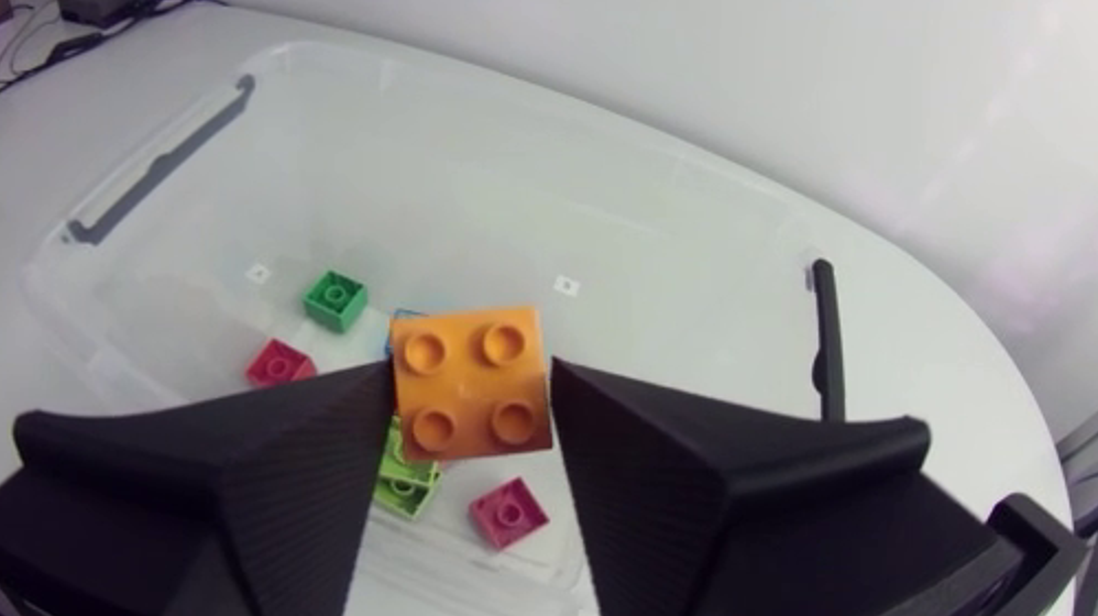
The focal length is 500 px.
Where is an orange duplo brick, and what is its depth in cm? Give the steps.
Location: (471, 381)
Endpoints: (464, 310), (478, 457)
Size in pixels = √((478 - 464)² + (457 - 310)²) = 148 px
Actual size ≈ 3.8 cm
Distance from the camera = focal length × actual size / size in pixels = 500 × 3.8 / 148 = 12.8 cm
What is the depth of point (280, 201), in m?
0.41
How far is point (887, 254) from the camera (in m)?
0.45
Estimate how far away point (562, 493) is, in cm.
26.9
